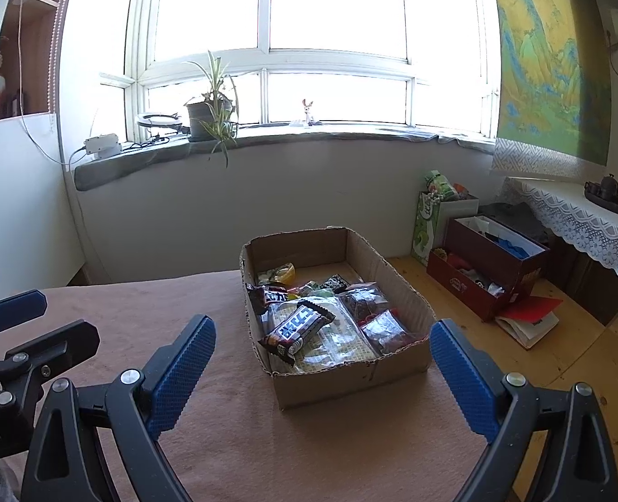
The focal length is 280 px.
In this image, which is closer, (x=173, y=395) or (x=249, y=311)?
(x=173, y=395)

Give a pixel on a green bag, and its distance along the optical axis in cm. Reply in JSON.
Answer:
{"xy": [433, 214], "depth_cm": 83.3}

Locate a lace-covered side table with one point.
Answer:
(591, 223)

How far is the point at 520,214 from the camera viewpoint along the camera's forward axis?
840mm

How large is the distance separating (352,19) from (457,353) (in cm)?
179.8

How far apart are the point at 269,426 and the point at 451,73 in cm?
203.0

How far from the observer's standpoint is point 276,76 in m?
1.279

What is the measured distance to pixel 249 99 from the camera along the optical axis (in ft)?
4.318

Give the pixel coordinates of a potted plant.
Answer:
[210,110]

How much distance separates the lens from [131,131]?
3.879 feet

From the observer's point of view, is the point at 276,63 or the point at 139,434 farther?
the point at 276,63

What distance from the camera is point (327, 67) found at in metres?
1.291

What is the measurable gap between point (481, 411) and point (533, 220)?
3.650ft

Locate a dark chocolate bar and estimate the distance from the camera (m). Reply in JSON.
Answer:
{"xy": [296, 328], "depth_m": 0.244}

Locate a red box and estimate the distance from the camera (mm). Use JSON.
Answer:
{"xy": [487, 269], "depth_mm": 681}

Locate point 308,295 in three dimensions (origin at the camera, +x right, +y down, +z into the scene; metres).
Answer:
(-0.001, 0.056, 0.350)

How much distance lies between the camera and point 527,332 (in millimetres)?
530

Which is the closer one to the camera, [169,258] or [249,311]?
[249,311]

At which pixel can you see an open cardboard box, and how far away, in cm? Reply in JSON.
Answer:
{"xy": [401, 291], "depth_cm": 30.7}

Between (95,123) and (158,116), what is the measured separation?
393 mm

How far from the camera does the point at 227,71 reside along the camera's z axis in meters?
1.202

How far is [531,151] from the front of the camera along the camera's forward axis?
0.867 metres

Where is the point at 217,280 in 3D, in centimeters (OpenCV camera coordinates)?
(-14.4, 4.7, 42.2)
